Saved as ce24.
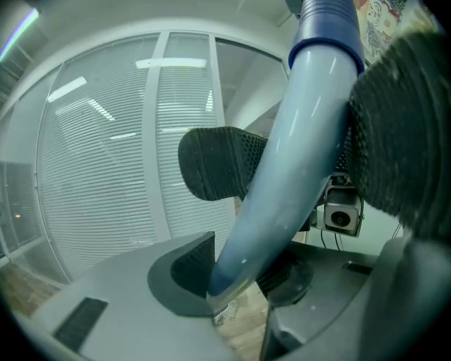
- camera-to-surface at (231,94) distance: 3.11 m.
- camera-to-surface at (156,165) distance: 0.62 m.
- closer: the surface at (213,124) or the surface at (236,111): The surface at (213,124).
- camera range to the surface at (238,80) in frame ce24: 2.53 m.
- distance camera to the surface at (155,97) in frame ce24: 0.58 m.
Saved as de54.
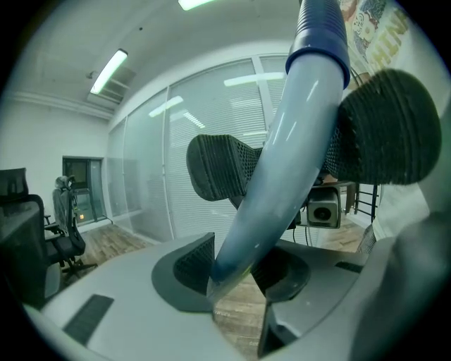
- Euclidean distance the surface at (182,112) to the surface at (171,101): 0.33 m.
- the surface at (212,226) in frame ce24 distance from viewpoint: 0.75 m.
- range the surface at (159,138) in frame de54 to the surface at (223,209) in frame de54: 1.21 m.
